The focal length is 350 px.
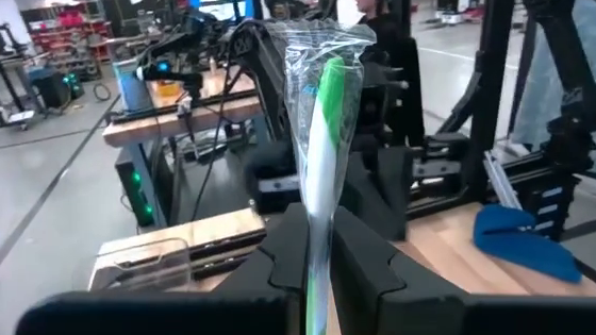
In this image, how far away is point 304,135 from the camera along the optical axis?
0.341ft

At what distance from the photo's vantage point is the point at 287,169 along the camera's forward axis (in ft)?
0.922

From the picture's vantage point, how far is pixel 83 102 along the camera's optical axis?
528.0 cm

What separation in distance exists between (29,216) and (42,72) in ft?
10.153

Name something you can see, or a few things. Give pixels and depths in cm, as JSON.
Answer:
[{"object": "wrapped green toothbrush", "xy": [321, 155], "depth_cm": 10.0}]

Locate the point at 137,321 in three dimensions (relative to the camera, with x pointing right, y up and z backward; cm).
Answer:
(-1.6, -1.6, -3.4)

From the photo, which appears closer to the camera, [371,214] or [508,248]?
[371,214]

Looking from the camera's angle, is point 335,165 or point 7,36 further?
point 7,36

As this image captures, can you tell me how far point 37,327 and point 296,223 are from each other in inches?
2.47

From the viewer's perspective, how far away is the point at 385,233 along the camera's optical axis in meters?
0.231

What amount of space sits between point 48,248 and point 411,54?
2649mm

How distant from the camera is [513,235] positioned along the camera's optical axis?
1.888ft

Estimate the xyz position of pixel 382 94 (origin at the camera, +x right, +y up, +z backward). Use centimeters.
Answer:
(6.8, 5.9, -28.0)

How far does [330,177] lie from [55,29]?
19.742ft

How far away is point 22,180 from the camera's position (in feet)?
10.418

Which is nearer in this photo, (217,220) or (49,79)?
(217,220)

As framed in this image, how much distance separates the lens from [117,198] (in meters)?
2.687

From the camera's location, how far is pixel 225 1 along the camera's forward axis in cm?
252.4
